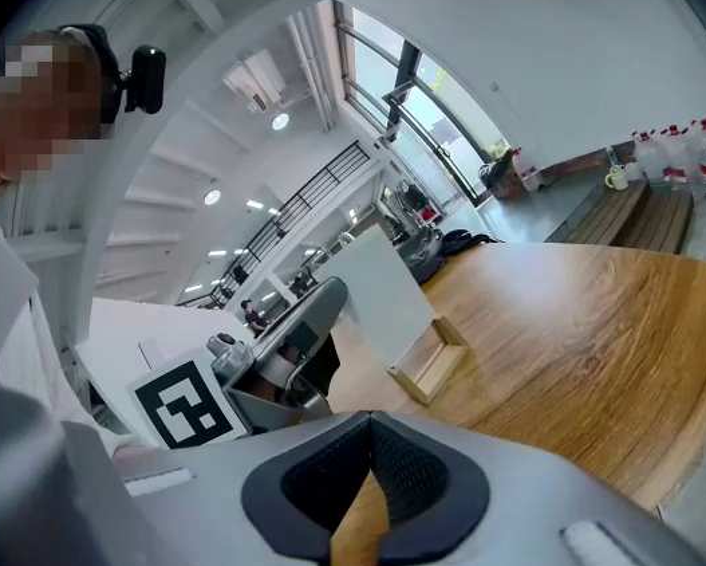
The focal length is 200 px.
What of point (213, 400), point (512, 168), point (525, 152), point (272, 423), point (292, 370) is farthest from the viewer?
point (512, 168)

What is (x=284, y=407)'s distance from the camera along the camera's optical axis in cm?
13.5

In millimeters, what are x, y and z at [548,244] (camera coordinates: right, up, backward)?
(336, 78, -263)

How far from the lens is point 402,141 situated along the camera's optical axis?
14.035 feet

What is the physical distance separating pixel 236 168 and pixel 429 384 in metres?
6.830

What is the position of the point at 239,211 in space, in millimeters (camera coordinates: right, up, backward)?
(-3480, 2241, -5768)

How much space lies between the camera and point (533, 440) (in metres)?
0.088

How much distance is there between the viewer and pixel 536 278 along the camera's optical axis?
0.230 meters

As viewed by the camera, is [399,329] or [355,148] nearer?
[399,329]

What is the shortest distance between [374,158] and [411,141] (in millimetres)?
1971

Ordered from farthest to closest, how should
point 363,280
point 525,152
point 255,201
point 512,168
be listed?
point 255,201
point 512,168
point 525,152
point 363,280

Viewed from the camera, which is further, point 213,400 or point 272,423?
point 272,423

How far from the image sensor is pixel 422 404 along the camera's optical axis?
8.28 inches

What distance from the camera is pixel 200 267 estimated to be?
5953 mm

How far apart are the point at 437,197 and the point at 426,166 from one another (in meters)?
0.762

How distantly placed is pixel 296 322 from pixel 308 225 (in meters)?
6.493

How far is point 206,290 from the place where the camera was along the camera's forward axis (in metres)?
6.403

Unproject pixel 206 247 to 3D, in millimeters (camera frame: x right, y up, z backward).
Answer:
(-4593, 1209, -5741)

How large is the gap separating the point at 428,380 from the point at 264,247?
23.342 ft

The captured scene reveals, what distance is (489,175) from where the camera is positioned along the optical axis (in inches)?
91.36

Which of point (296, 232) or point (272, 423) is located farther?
point (296, 232)

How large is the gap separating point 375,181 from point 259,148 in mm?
3695

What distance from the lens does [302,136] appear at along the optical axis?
5456mm
